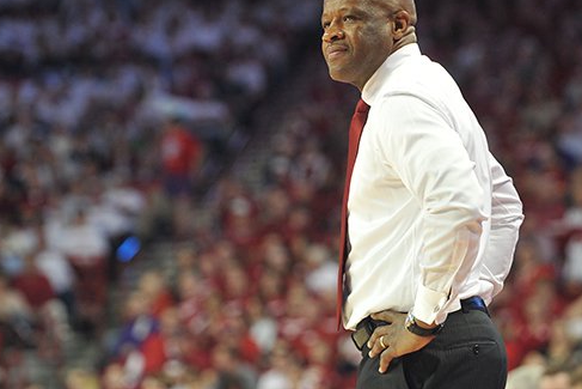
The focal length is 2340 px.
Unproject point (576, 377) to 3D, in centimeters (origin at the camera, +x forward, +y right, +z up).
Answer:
(1033, 126, -81)

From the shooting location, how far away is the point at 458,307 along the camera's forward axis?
198 inches

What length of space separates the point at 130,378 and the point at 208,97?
10.2 meters

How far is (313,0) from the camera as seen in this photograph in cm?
3421

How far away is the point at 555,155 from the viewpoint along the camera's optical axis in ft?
68.8

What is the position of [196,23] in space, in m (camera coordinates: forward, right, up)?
(32.15, -1.30, 2.35)

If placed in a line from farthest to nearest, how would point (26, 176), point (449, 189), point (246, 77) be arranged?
point (246, 77), point (26, 176), point (449, 189)

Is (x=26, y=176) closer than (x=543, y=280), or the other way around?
(x=543, y=280)

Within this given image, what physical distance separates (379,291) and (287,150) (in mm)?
20679

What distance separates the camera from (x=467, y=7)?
97.3 ft

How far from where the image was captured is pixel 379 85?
209 inches

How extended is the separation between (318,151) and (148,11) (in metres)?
8.31

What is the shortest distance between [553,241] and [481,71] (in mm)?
8263

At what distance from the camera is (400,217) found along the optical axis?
5146 mm

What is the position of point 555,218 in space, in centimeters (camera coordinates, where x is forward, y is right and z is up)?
(1863, 210, -19)

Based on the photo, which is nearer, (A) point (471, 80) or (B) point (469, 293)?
(B) point (469, 293)

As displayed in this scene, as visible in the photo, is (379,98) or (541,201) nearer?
(379,98)

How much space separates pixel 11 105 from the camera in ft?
93.7

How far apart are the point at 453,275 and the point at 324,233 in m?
17.3

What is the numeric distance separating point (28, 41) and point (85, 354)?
10.2 meters

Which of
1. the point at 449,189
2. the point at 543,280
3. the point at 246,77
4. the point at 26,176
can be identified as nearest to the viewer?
the point at 449,189

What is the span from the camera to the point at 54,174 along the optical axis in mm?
25849

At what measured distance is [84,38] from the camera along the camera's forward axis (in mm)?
31938
